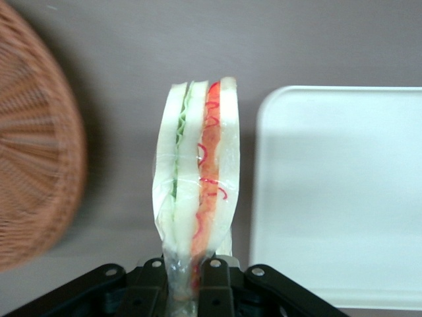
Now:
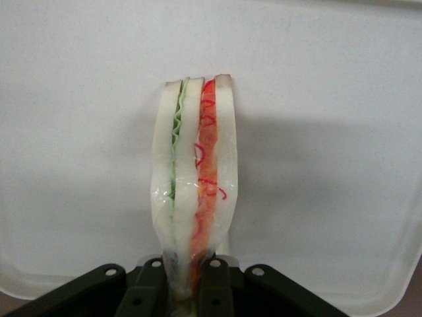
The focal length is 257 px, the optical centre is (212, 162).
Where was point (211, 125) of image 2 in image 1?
moved
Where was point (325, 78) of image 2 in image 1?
out of view
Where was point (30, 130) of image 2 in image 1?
[297, 187]
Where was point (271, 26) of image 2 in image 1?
out of view
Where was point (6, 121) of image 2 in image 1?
[283, 182]
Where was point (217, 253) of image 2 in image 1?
on the gripper
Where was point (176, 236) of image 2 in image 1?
moved
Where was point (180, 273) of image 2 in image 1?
moved
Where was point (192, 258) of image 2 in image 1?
moved
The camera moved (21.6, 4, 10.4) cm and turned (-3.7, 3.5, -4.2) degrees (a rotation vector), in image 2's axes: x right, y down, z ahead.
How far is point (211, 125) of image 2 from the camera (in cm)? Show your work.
Same point in image 1: it moved, so can't triangulate
Estimated depth ≈ 15.8 cm
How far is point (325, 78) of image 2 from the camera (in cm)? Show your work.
Same point in image 1: out of view, so can't triangulate
Estimated depth ≈ 18.3 cm
